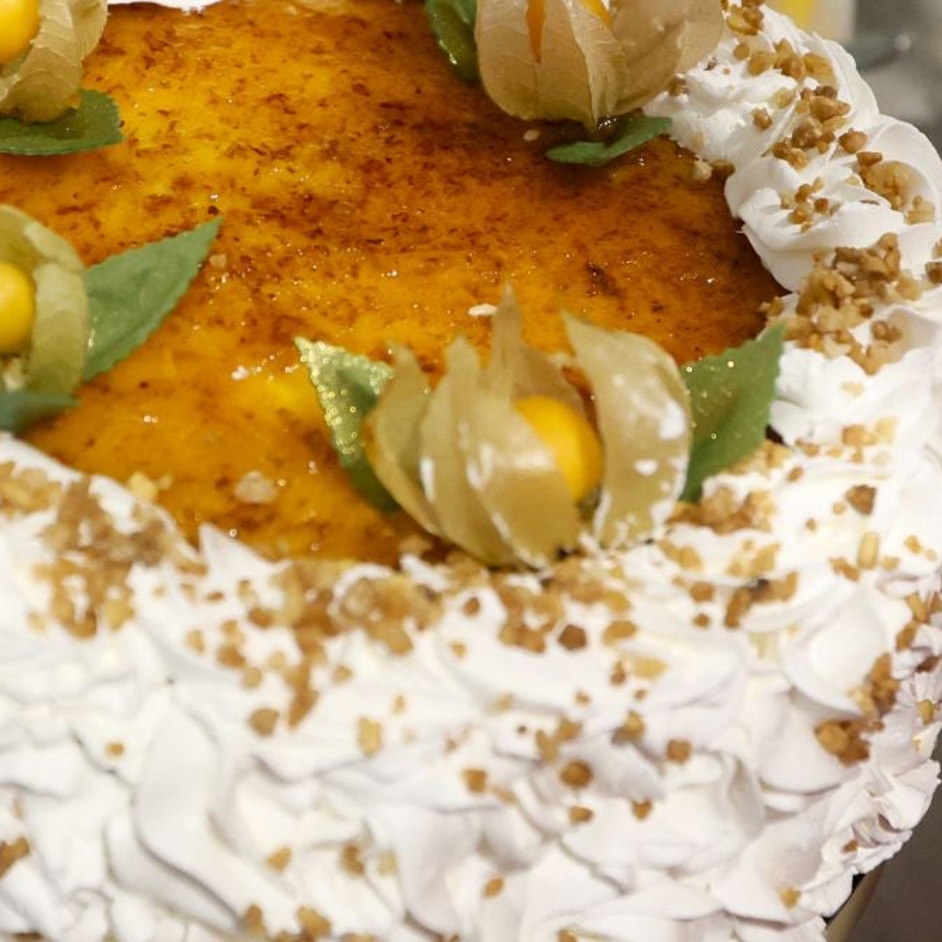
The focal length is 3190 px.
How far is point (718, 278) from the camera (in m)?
0.593
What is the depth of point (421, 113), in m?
0.622
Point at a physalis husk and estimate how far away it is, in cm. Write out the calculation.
Pixel: (533, 444)
Edges: (367, 452), (687, 432)
Span in pixels = sqrt((687 - 367)**2 + (452 - 432)**2) = 321 px
Physical span ~ 5.3 cm
Depth = focal length * physical span / span in pixels = 3190 * 5.3 / 321 = 52.7 cm
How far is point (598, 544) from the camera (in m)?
0.533
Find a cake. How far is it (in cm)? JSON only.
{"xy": [294, 487], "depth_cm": 54.3}
